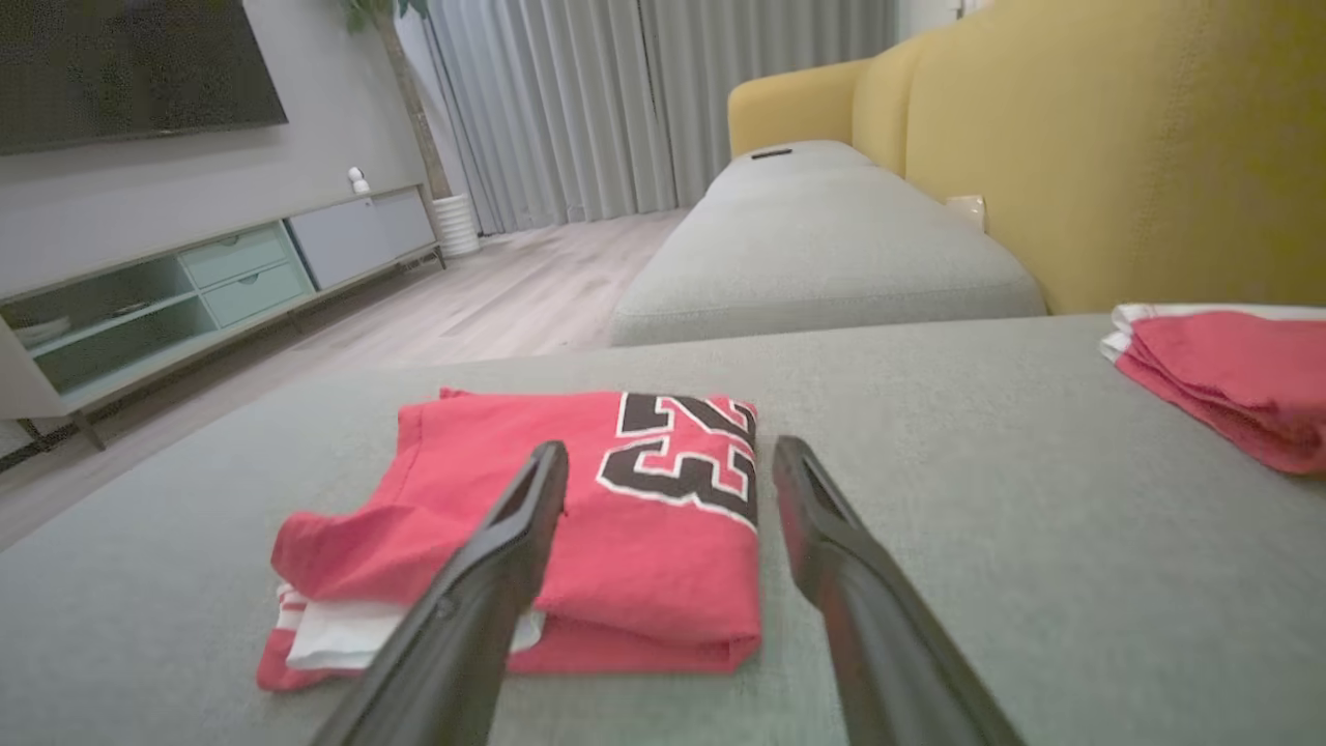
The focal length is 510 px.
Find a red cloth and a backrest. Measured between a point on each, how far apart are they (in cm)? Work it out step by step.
Red cloth: pixel (651, 581), depth ≈ 17.5 cm
Backrest: pixel (1121, 115), depth ≈ 46.6 cm
Gap across the image ≈ 56.2 cm
Depth gap = 46.6 - 17.5 = 29.1 cm
Straight-line distance = √(gap across the image² + depth gap²) = √(56.2² + 29.1²) = 63.3 cm
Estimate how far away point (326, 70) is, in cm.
266.5
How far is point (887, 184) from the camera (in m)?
1.065
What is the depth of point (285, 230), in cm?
206.8
